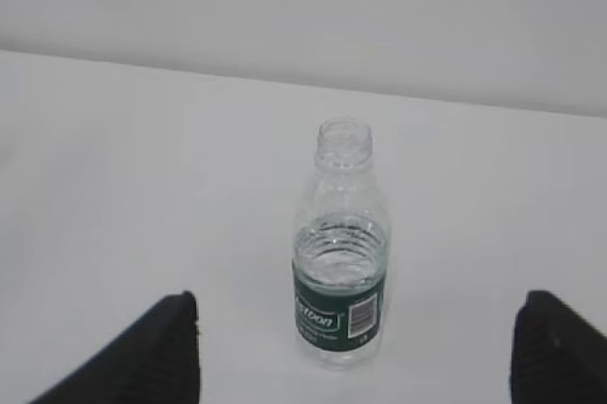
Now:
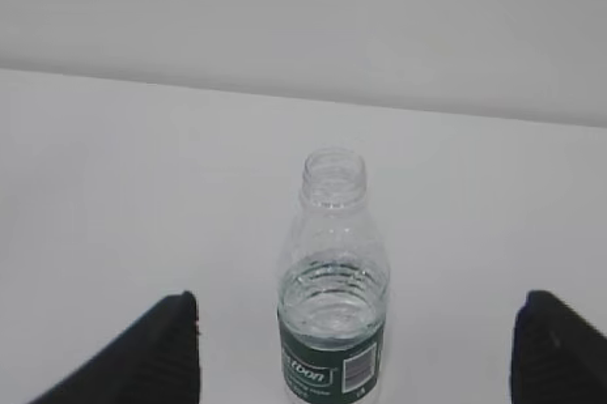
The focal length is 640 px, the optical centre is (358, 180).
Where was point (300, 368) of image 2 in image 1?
[311, 314]
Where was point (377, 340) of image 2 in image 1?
[378, 291]
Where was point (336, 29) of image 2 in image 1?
[344, 19]
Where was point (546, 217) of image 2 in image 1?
[535, 195]
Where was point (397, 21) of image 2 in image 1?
[400, 13]
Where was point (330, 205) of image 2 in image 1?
[340, 167]
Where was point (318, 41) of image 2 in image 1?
[326, 30]
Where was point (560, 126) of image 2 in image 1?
[552, 113]
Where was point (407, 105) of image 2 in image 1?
[409, 92]
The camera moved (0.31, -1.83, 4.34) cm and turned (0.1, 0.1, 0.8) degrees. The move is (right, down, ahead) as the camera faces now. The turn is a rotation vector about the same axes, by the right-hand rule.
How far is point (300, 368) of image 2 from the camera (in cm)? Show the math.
Same point in image 1: (311, 314)
Lens distortion: small
With the camera's turn undone = (311, 314) rotated by (-0.1, -0.1, -0.8) degrees = (312, 316)
Shift in y = 316 - 368 = -52 px
Pixels from centre = 316 - 180 = 136 px
Depth = (focal length * move down - pixels from centre * move ahead) / shift = (640 * (-1.83) - 136 * 4.34) / (-52) = (-1171.2 - 590.24) / (-52) = -1761.44 / (-52) = 33.9 cm
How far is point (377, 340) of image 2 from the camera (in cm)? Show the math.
Same point in image 1: (378, 291)
Lens distortion: small
With the camera's turn undone = (378, 291) rotated by (-0.1, -0.1, -0.8) degrees = (378, 292)
Shift in y = 292 - 340 = -48 px
Pixels from centre = 292 - 180 = 112 px
Depth = (focal length * move down - pixels from centre * move ahead) / shift = (640 * (-1.83) - 112 * 4.34) / (-48) = (-1171.2 - 486.08) / (-48) = -1657.28 / (-48) = 34.5 cm
